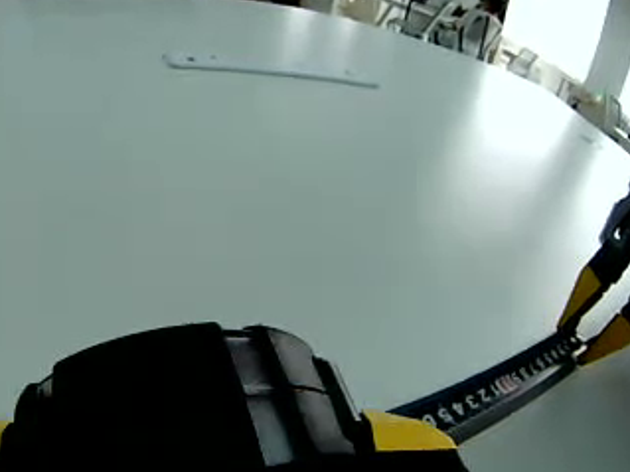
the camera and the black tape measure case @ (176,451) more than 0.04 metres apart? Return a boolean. True
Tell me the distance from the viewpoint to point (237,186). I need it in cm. 26.1 centimetres
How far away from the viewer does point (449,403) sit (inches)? 7.2 inches
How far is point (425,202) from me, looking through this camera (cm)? 32.2 centimetres
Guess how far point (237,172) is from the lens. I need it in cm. 27.2 centimetres
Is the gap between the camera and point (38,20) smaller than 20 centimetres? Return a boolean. False
